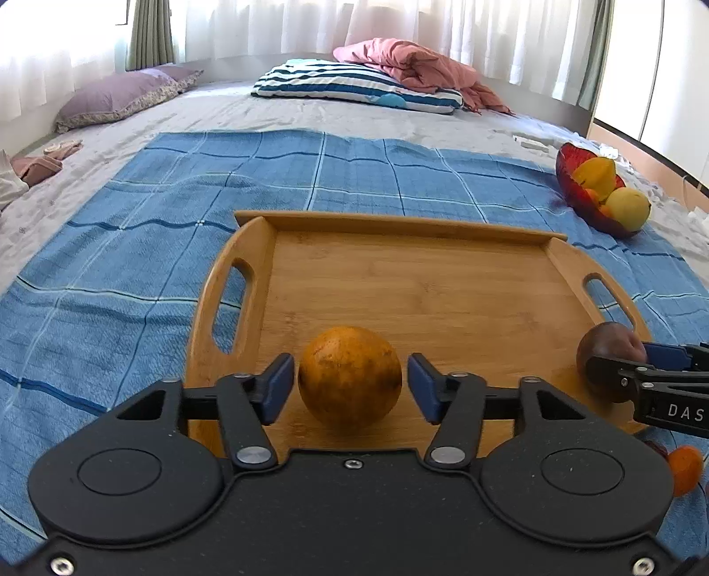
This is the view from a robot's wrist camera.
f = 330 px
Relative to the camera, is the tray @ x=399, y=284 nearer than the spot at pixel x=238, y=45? Yes.
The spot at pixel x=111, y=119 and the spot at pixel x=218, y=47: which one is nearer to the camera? The spot at pixel x=111, y=119.
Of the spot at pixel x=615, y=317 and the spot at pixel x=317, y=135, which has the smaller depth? The spot at pixel x=615, y=317.
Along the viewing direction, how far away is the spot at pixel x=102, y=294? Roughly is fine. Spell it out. Twenty-two centimetres.
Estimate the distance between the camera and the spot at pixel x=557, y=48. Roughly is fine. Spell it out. One hundred eighteen centimetres.
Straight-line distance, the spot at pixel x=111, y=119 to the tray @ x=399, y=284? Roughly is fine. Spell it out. One hundred nine centimetres.
